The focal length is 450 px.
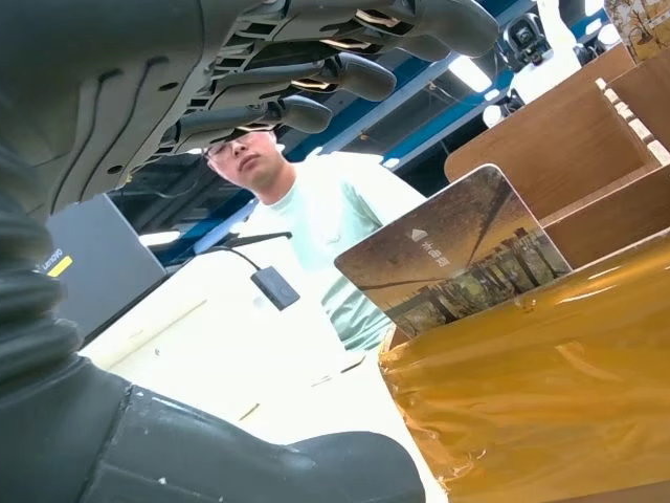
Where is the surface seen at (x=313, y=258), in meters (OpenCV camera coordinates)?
(-0.044, 0.015, 0.989)

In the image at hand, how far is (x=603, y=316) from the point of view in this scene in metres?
0.096

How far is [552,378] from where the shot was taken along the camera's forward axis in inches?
4.17

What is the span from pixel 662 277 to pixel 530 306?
29mm

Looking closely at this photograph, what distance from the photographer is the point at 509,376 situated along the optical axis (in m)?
0.112

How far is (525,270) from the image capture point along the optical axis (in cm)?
10.8

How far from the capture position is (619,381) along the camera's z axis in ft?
0.322

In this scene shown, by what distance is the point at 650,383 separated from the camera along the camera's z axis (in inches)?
3.72

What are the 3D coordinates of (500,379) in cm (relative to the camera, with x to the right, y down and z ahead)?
(4.3, 3.3, 11.3)

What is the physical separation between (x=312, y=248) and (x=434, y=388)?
87.3 centimetres

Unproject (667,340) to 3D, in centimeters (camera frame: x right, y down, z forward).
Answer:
(7.3, 2.0, 9.1)

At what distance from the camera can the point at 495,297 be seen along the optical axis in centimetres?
11.5

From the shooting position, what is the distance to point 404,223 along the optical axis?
109 millimetres

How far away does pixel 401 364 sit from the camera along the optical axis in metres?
0.129

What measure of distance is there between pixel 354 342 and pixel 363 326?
3.8 cm
